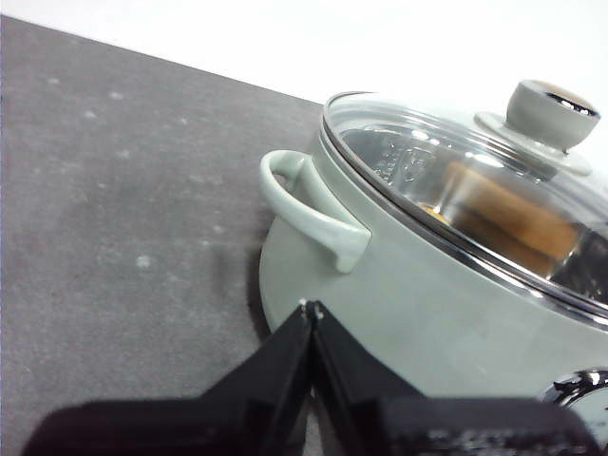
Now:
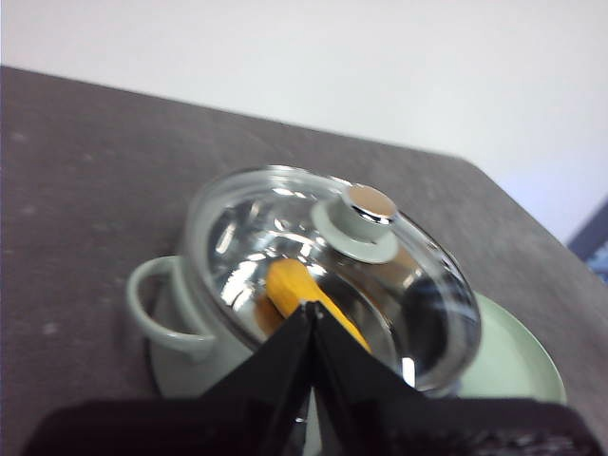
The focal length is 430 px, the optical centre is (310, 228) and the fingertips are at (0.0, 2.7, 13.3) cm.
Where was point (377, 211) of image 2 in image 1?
[576, 100]
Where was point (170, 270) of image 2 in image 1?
[303, 166]
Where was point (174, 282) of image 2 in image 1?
[309, 177]
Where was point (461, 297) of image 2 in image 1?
out of view
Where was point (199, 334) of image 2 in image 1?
[352, 225]
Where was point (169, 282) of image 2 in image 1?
[304, 177]
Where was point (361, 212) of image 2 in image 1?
[560, 99]
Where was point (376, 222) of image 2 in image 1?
[581, 113]
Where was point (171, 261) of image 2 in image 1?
[303, 157]
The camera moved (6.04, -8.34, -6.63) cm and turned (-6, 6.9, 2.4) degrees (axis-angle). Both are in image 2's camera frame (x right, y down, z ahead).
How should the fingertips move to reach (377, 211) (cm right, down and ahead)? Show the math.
Match in image 1: (576, 100)
Lens distortion: small
Corrected for the turn = (576, 100) rotated by (6, -6.9, -2.4) degrees = (511, 49)
Disparity in y = 49 - 211 = -162 px
Pixels from centre = 49 - 228 = -179 px
Depth = (focal length * move down - pixels from centre * move ahead) / disparity = (430 * (-8.34) - (-179) * (-6.63)) / (-162) = (-3586.2 - 1186.77) / (-162) = -4772.97 / (-162) = 29.5 cm
Right of the camera = (x - centre x) * depth / focal length = (377 - 310) * 29.5 / 430 = 4.6 cm
Down from the camera = (y - centre y) * depth / focal length = (211 - 228) * 29.5 / 430 = -1.2 cm
From the fingertips = (right, down, depth) - fingertips = (4.6, -1.2, 29.5) - (0.0, 2.7, 13.3) = (4.6, -3.9, 16.2) cm
Would closing now pinch that exact spot? no
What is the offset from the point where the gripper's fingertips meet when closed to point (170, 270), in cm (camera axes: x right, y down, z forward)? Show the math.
Match in image 1: (303, 166)
Lens distortion: small
Corrected for the turn = (303, 166) rotated by (6, -6.9, -2.4) degrees = (246, 120)
Disparity in y = 120 - 270 = -150 px
Pixels from centre = 120 - 228 = -108 px
Depth = (focal length * move down - pixels from centre * move ahead) / disparity = (430 * (-8.34) - (-108) * (-6.63)) / (-150) = (-3586.2 - 716.04) / (-150) = -4302.24 / (-150) = 28.7 cm
Right of the camera = (x - centre x) * depth / focal length = (170 - 310) * 28.7 / 430 = -9.3 cm
Down from the camera = (y - centre y) * depth / focal length = (270 - 228) * 28.7 / 430 = 2.8 cm
From the fingertips = (right, down, depth) - fingertips = (-9.3, 2.8, 28.7) - (0.0, 2.7, 13.3) = (-9.3, 0.1, 15.4) cm
Would closing now pinch that exact spot? no
